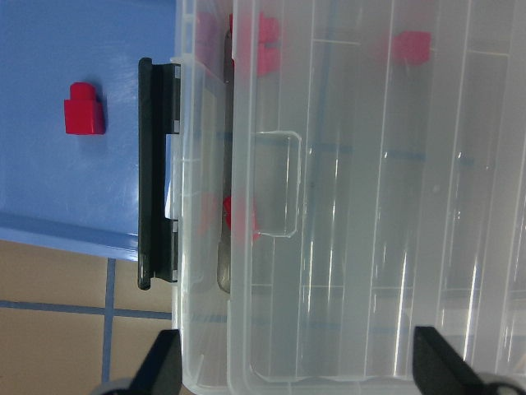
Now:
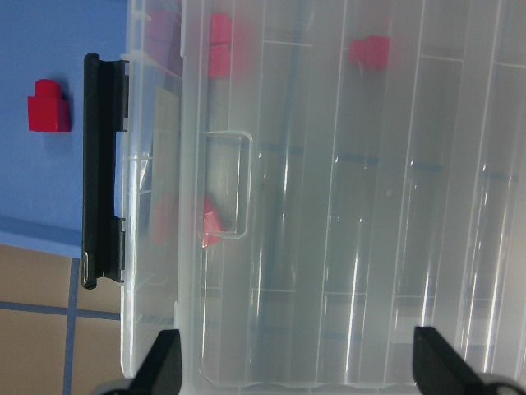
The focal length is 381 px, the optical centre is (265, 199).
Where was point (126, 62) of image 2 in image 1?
[177, 66]
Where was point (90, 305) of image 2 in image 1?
[128, 305]
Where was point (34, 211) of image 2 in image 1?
[70, 213]
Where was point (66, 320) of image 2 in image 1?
[103, 320]
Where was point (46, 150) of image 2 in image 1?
[81, 152]
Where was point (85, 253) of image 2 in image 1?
[142, 255]
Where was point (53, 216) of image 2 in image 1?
[89, 217]
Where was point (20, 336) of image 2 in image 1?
[57, 337]
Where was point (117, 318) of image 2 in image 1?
[155, 317]
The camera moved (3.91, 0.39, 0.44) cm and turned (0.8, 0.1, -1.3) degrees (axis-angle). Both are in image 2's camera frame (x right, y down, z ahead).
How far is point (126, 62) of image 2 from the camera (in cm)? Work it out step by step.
Same point in image 1: (177, 66)
Lens distortion: small
With the camera's turn undone = (177, 66) rotated by (-0.8, -0.1, 1.3) degrees = (180, 70)
Disparity in x = 180 - 126 = 54 px
Pixels from centre = 180 - 265 = -85 px
Depth = (focal length · move right - pixels from centre · move ahead) / disparity = (381 · 3.91 - (-85) · 0.44) / 54 = (1489.71 - (-37.4)) / 54 = 1527.11 / 54 = 28.3 cm
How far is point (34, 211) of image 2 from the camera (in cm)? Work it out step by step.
Same point in image 1: (70, 213)
Lens distortion: small
With the camera's turn undone = (70, 213) rotated by (-0.8, -0.1, 1.3) degrees = (69, 214)
Disparity in x = 69 - 34 = 35 px
Pixels from centre = 69 - 265 = -196 px
Depth = (focal length · move right - pixels from centre · move ahead) / disparity = (381 · 3.91 - (-196) · 0.44) / 35 = (1489.71 - (-86.24)) / 35 = 1575.95 / 35 = 45.0 cm
